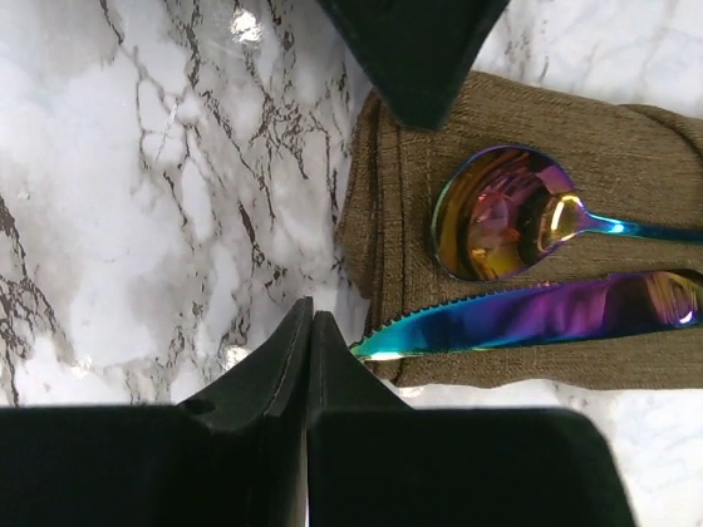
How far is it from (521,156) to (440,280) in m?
0.040

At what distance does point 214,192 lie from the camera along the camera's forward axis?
0.482 feet

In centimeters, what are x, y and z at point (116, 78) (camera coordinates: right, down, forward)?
(-6.6, -5.2, 13.4)

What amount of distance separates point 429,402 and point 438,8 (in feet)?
0.425

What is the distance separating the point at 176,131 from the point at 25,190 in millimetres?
48

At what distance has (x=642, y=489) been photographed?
0.206 m

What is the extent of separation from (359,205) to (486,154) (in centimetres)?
3.7

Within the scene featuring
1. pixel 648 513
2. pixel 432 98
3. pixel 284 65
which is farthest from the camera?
pixel 648 513

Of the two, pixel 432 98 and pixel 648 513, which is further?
pixel 648 513

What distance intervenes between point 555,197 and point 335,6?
0.075 m

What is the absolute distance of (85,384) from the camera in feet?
0.521

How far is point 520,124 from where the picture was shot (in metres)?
0.134

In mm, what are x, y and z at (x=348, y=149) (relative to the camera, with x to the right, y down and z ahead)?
(-1, -34, 149)

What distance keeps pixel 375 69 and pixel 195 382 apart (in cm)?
11.5

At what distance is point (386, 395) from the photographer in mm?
84

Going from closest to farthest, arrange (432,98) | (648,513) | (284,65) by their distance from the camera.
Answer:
(432,98) < (284,65) < (648,513)

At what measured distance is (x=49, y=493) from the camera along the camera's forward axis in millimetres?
30

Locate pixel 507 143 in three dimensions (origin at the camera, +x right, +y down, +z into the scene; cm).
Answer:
(4.1, -3.2, 13.1)

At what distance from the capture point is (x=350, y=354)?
4.14 inches

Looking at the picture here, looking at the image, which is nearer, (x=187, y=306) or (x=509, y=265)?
(x=509, y=265)

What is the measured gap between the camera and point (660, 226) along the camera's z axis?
0.152 meters

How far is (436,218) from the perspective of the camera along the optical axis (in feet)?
0.422
